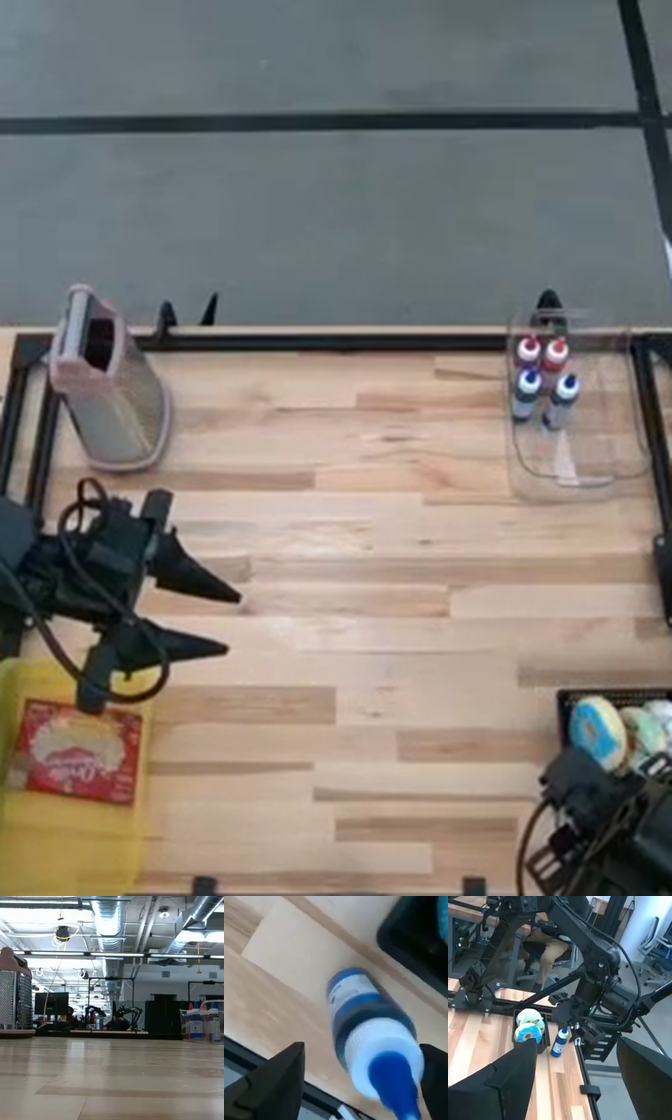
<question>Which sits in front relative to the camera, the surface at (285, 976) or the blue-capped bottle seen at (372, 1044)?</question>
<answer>The blue-capped bottle seen at (372, 1044)</answer>
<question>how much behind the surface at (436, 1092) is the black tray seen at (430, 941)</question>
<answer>84mm</answer>
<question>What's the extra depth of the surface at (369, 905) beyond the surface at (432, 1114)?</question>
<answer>77mm</answer>
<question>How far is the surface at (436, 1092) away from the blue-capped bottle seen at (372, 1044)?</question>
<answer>25mm</answer>
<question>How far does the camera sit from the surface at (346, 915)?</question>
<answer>170mm</answer>
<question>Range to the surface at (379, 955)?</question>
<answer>181mm</answer>
